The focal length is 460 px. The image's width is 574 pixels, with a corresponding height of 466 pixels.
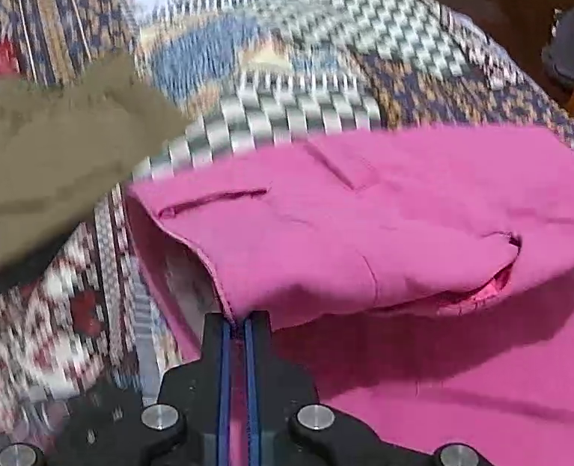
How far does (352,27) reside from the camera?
444 mm

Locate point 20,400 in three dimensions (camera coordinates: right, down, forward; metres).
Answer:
(-0.142, 0.094, 0.208)

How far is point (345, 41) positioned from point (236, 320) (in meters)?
0.371

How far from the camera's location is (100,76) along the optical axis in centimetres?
38.0

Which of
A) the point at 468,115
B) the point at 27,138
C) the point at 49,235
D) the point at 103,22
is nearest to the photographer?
the point at 49,235

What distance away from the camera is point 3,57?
1.457 feet

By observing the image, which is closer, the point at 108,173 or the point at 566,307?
the point at 566,307

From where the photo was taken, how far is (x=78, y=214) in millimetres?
299

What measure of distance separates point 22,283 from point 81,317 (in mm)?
78

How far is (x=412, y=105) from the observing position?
0.388m

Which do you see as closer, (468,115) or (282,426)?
(282,426)

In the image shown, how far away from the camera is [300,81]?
348 millimetres

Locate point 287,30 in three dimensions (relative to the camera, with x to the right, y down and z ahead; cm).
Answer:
(0.3, -17.9, 38.1)

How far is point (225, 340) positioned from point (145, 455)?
0.040 meters

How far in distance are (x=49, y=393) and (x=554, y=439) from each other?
0.250m

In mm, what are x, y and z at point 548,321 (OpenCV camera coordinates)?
(131, 45, 200)

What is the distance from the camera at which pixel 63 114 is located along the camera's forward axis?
14.04 inches

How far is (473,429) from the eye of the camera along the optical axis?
0.163m

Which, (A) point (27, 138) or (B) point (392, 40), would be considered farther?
(B) point (392, 40)

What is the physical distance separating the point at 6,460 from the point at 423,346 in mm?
164

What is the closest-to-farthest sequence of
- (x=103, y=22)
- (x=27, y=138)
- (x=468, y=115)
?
(x=27, y=138), (x=468, y=115), (x=103, y=22)

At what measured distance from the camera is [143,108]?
36.3 cm

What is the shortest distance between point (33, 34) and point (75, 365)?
443 mm
